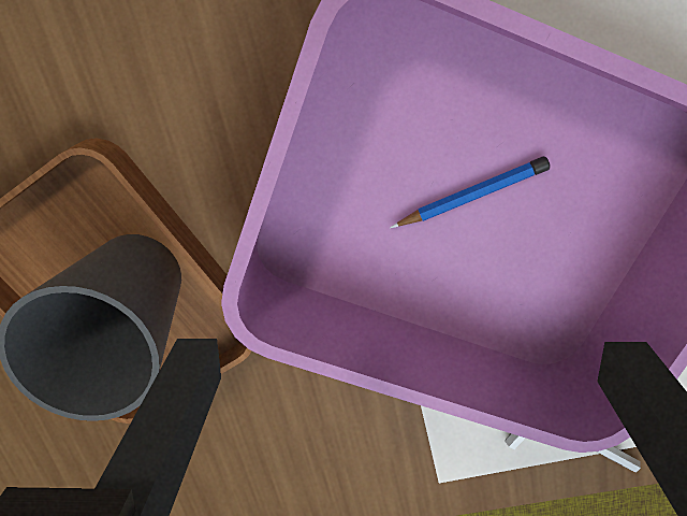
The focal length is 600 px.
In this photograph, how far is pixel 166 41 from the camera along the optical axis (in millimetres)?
291

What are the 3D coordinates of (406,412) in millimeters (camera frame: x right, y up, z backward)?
(40, -99, -383)

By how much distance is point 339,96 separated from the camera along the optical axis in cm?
29.9

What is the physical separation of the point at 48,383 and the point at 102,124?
131 millimetres

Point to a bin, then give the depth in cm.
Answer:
(487, 266), 33.7 cm

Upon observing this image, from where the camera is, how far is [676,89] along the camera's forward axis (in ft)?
0.758

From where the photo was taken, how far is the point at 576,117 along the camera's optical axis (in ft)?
0.995

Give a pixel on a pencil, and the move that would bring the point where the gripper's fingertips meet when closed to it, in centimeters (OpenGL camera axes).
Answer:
(477, 191), offset (5.5, 5.8, -17.2)

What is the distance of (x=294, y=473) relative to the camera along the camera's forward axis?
40.3 cm

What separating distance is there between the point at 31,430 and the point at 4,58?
232 mm

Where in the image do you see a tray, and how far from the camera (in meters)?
(99, 216), 0.324 meters

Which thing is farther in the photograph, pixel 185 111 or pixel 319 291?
pixel 319 291

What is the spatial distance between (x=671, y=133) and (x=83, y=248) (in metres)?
0.320

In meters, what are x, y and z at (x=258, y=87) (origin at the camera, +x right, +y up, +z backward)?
(-0.043, 0.085, -0.300)

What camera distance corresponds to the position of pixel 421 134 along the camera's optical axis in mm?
307

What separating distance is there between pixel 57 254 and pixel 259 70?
153 mm

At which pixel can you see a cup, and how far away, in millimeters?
(92,337), 315 millimeters

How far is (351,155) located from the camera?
31.1cm

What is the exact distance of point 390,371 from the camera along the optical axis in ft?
0.971

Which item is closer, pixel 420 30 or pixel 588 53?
pixel 588 53
